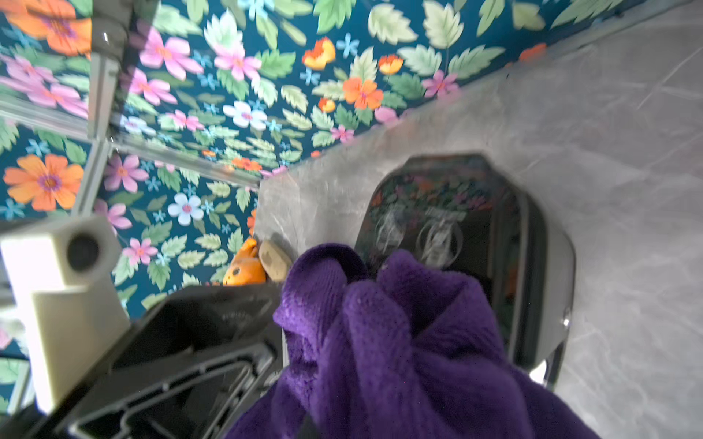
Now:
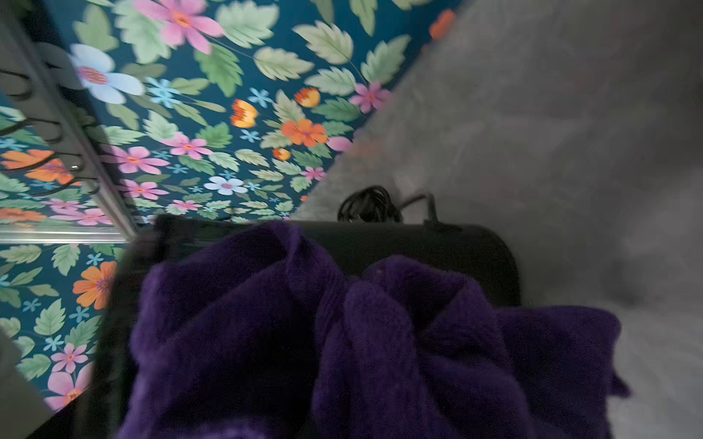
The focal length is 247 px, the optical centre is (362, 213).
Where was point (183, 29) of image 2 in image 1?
out of view
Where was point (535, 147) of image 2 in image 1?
[603, 179]
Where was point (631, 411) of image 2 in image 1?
[631, 356]
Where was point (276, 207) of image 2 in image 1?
[280, 154]
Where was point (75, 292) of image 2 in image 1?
[7, 180]
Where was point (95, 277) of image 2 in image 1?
[36, 169]
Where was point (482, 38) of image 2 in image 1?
[576, 81]
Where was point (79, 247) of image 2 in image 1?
[18, 126]
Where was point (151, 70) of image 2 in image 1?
out of view
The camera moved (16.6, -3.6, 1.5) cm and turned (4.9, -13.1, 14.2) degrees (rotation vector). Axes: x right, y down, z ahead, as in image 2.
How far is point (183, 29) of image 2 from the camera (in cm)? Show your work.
Match in image 1: out of view, so can't triangulate
Depth by eye ≈ 27.2 cm
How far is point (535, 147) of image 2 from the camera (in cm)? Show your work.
Match in image 1: (603, 179)
Lens distortion: small
With the camera's turn undone = (603, 179) rotated by (-4.9, 13.1, -14.2) degrees = (719, 110)
Disparity in x = 719 - 535 = 184 px
Pixels from centre = 719 - 362 = 357 px
Depth = (focal length * move right - pixels from centre * move ahead) / disparity = (247 * 16.6 - 357 * 1.5) / 184 = (4100.2 - 535.5) / 184 = 3564.7 / 184 = 19.4 cm
